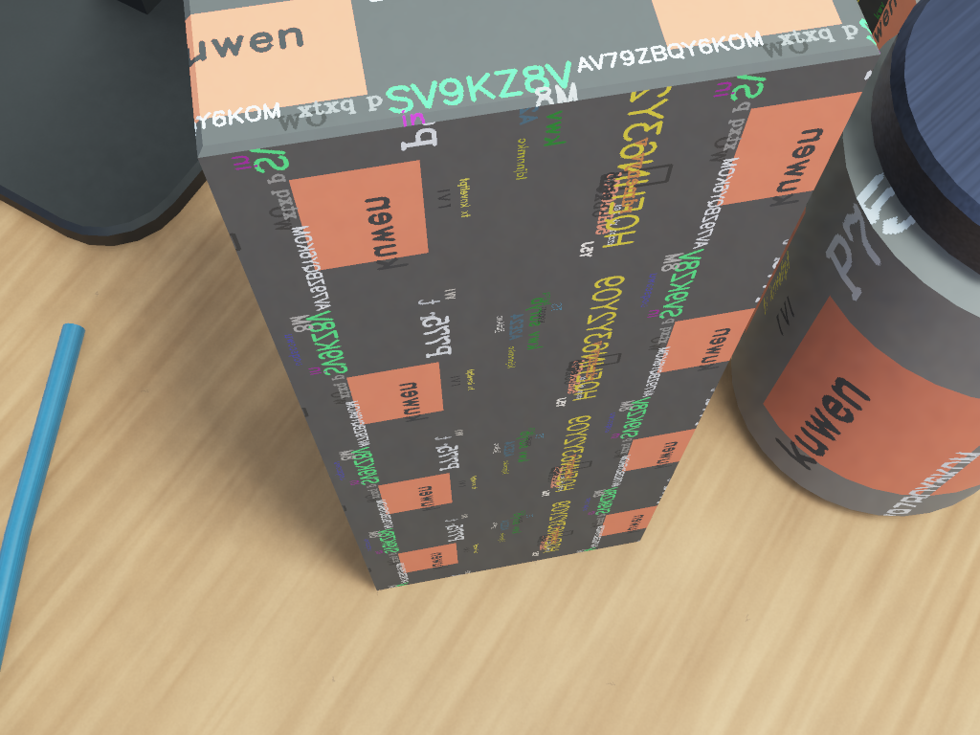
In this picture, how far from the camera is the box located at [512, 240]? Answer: 13.8 centimeters
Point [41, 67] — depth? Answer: 35.8 centimeters
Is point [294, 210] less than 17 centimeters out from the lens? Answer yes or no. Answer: Yes
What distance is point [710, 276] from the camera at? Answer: 15.7 centimeters
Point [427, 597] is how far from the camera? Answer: 29.2 centimeters
